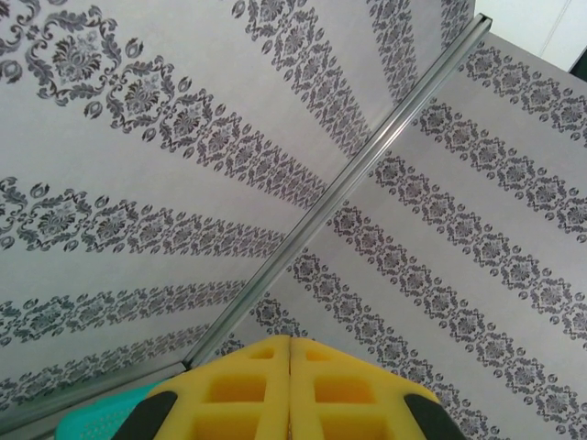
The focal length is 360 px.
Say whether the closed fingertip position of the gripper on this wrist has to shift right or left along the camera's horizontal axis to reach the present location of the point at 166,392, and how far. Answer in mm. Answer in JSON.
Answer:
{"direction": "left", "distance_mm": 22}

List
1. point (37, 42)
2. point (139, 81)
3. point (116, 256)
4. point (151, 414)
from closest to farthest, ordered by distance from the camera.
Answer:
point (151, 414) < point (37, 42) < point (139, 81) < point (116, 256)

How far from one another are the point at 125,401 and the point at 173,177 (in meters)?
0.328

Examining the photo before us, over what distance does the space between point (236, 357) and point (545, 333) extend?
0.723 m

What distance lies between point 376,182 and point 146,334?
520mm

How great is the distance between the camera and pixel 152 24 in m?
0.260

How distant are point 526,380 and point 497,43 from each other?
0.621 metres

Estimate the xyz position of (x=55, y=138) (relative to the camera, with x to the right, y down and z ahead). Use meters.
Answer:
(-0.172, -0.062, 0.265)

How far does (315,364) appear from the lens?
75 millimetres

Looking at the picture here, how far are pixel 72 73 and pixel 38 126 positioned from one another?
1.77 inches

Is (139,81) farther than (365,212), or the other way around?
(365,212)

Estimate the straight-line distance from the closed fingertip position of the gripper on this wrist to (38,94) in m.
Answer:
0.248

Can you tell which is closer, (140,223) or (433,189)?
(140,223)

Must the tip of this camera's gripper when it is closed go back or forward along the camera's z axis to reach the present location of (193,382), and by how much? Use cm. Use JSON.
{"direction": "back", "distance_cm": 2.6}

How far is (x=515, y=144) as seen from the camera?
2.153ft

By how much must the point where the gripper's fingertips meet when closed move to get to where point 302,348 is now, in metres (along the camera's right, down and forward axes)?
(0.003, -0.005, -0.010)

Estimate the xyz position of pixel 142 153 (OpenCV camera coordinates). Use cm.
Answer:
(-13.5, -6.5, 33.6)

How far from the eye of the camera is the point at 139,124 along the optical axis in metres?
0.311

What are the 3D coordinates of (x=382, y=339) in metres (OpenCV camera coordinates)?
(0.188, 0.232, 0.714)

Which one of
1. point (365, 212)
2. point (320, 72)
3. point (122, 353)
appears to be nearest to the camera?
point (320, 72)

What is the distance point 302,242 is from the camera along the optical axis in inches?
30.60

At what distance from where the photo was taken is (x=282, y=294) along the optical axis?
0.800 meters

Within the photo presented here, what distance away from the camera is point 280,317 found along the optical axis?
2.615 ft

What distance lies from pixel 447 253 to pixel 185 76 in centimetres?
57.2

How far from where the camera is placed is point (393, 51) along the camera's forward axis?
561 millimetres

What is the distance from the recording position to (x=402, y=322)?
703mm

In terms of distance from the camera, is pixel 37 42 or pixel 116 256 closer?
pixel 37 42
